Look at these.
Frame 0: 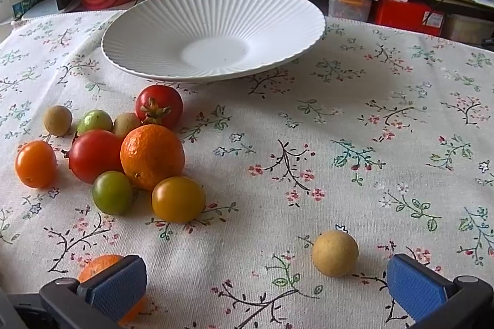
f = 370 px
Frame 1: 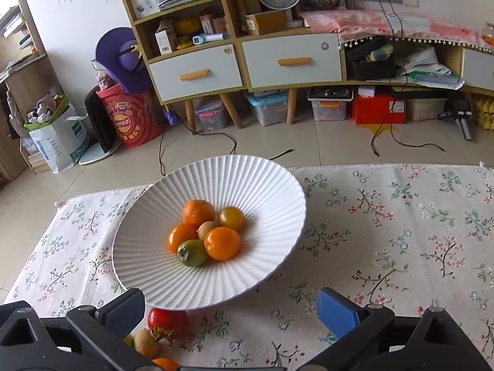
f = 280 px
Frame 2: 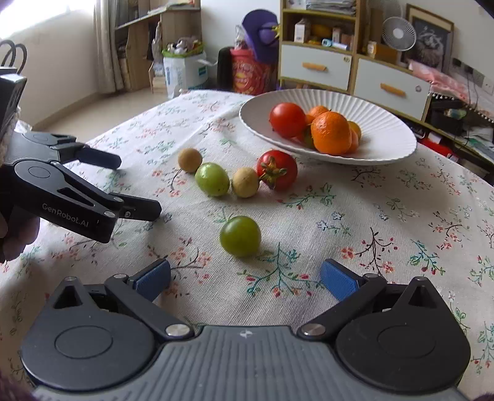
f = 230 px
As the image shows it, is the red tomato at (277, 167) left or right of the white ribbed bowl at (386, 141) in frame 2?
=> left
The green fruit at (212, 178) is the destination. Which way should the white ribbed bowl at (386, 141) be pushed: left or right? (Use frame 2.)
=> left
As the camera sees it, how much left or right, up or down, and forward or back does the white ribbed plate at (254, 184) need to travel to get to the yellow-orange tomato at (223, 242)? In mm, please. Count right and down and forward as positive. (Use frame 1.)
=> [-34, +62, -54]
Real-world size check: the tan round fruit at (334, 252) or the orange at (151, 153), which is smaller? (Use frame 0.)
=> tan round fruit
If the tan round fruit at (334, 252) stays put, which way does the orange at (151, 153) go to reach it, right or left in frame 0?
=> right
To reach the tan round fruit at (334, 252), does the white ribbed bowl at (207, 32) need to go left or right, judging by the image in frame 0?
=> right
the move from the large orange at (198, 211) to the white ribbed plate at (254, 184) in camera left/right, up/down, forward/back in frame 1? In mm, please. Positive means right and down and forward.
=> [+62, -32, +18]
